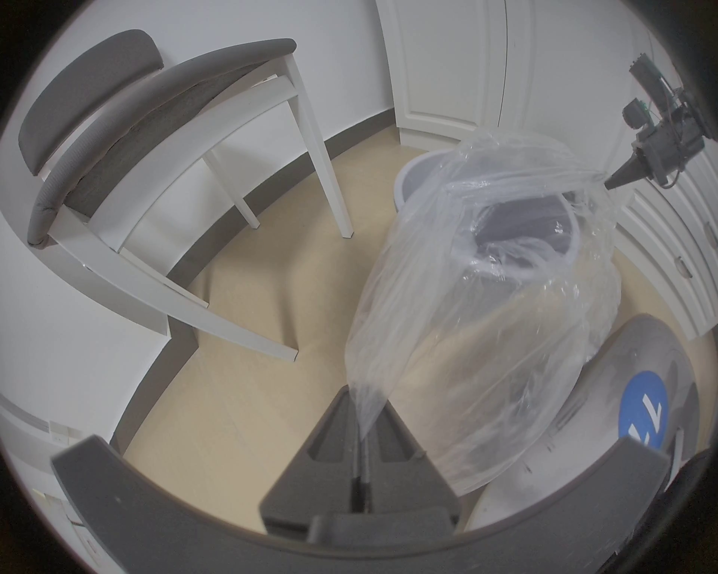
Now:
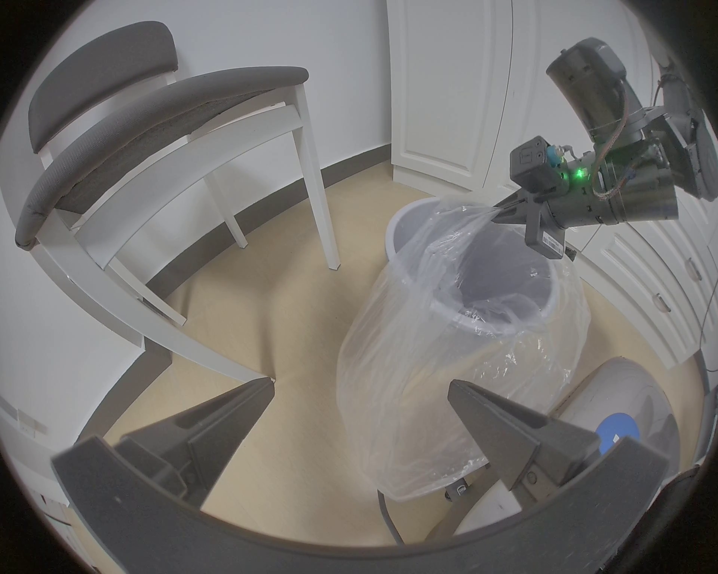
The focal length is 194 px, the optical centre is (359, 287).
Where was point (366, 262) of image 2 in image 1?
[379, 228]
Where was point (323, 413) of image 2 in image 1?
[346, 379]
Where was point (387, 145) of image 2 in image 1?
[390, 109]
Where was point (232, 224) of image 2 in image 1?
[242, 206]
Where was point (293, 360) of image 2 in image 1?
[314, 330]
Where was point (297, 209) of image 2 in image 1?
[306, 183]
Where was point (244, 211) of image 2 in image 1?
[252, 192]
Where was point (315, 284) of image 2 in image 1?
[330, 255]
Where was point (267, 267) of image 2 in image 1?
[281, 244]
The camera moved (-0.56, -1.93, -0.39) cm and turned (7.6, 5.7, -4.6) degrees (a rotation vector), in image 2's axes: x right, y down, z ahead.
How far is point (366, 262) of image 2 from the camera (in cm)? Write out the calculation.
In image 1: (379, 228)
Lens distortion: small
Without the rotation = (379, 228) rotated by (-7.6, -5.7, 4.6) degrees = (363, 256)
Disparity in y = 256 - 262 = -6 px, too small to triangulate
Depth by eye ≈ 53.1 cm
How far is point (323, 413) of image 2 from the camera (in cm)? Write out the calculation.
In image 1: (346, 379)
Lens distortion: too large to triangulate
Depth by eye ≈ 31.9 cm
